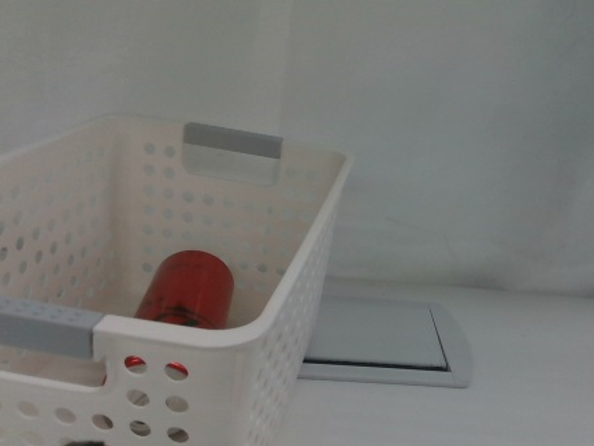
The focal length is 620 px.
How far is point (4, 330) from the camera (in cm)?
21.3
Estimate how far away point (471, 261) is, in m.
0.59
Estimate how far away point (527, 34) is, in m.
0.49
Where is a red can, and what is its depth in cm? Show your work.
Location: (186, 298)
Opposite edges: (152, 281), (232, 295)
Apparent span = sqrt((232 - 152)^2 + (295 - 281)^2) = 81 px
Real span ≈ 5.2 cm
Distance from the camera = focal length * real span / apparent span = 620 * 5.2 / 81 = 39.8 cm
